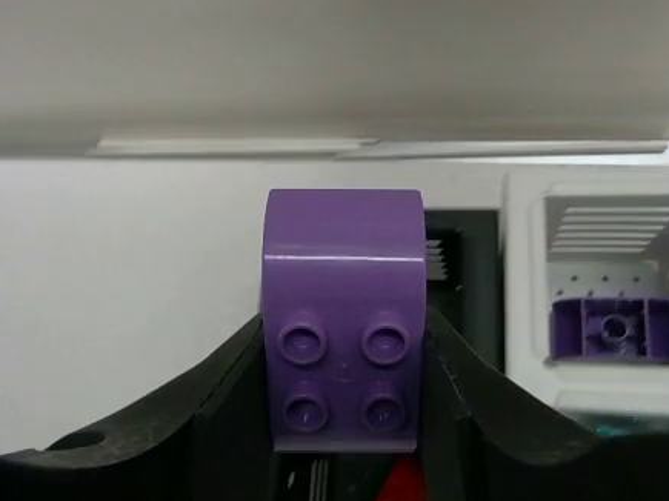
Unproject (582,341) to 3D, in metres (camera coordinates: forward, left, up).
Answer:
(0.293, -0.122, -0.045)

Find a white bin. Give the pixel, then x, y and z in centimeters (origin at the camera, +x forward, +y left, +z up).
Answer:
(635, 231), at (29.4, -15.1, 1.0)

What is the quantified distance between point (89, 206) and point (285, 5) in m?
0.240

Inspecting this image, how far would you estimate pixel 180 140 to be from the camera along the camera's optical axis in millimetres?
481

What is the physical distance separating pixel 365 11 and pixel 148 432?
0.959ft

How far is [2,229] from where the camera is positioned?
19.20 inches

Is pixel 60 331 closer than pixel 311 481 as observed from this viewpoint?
No

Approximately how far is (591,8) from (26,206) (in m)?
0.427

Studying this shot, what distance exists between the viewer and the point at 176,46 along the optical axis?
1.222ft

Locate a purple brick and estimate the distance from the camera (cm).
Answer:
(345,315), 12.0 cm

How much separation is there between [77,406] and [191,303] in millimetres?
104

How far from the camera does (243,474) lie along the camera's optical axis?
0.323ft

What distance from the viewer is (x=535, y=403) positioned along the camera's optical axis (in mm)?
87

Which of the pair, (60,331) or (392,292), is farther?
(60,331)

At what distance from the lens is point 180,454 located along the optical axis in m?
0.070

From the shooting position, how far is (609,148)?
1.322ft

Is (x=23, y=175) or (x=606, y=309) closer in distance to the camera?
(x=606, y=309)

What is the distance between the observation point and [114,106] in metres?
0.457

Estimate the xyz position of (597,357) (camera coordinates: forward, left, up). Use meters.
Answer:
(0.289, -0.128, -0.052)
